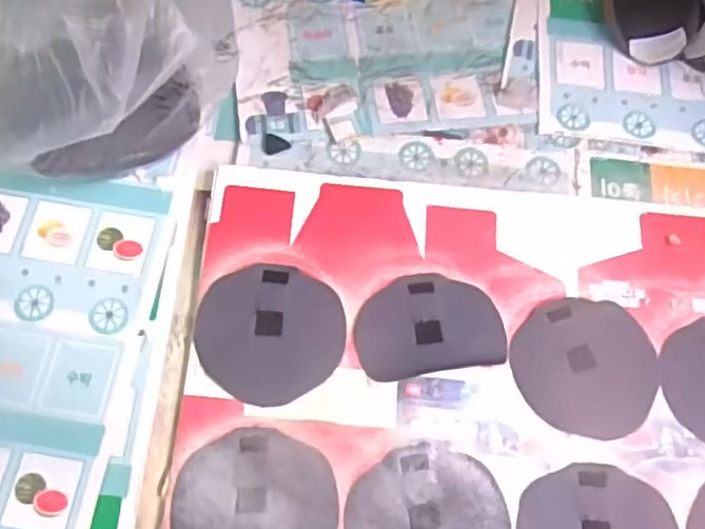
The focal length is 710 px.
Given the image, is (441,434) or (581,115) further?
(581,115)

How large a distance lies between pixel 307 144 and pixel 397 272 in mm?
194

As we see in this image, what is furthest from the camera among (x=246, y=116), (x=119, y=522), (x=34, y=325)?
(x=246, y=116)

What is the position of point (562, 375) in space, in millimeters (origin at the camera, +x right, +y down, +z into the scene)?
(216, 115, 743)

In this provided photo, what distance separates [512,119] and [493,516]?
46.3 cm

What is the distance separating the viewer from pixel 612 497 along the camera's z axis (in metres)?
0.692

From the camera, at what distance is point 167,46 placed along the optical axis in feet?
2.149

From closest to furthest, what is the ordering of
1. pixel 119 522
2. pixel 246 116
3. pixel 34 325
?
pixel 119 522, pixel 34 325, pixel 246 116

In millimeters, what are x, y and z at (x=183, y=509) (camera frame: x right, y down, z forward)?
(-156, 227, 656)

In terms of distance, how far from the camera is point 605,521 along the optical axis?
0.681 metres

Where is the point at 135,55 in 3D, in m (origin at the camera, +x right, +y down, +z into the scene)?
(-0.185, -0.178, 0.601)

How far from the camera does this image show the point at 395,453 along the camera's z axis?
0.689 meters

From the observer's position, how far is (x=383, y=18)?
3.055 feet

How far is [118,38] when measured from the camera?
58.4 cm

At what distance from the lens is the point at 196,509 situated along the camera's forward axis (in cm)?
65.7

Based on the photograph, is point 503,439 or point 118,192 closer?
point 503,439

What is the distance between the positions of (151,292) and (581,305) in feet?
1.494

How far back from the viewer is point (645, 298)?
0.782m

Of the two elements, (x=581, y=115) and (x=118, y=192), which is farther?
(x=581, y=115)

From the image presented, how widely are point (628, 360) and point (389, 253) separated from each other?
0.898ft

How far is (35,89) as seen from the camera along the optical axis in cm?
63.6

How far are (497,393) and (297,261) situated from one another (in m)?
0.248

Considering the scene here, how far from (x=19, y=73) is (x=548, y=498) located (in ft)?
2.082
